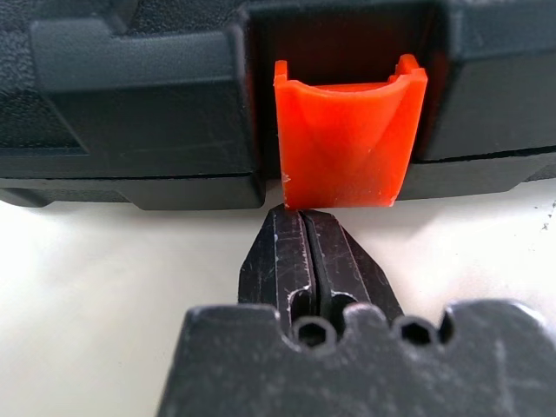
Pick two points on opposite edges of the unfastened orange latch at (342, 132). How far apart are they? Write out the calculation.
Physical size ≈ 2.7 cm
Endpoints: (278, 136), (416, 129)
Apparent size = √((416 - 278)² + (136 - 129)²) = 138 px
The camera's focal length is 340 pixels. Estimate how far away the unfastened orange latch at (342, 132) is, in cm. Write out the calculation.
Depth = focal length × physical size / apparent size = 340 × 2.7 / 138 = 6.7 cm
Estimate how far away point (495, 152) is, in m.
0.07
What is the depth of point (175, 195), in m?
0.09
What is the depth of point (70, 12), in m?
0.06
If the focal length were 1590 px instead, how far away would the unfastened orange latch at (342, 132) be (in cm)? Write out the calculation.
Depth = focal length × physical size / apparent size = 1590 × 2.7 / 138 = 31.1 cm
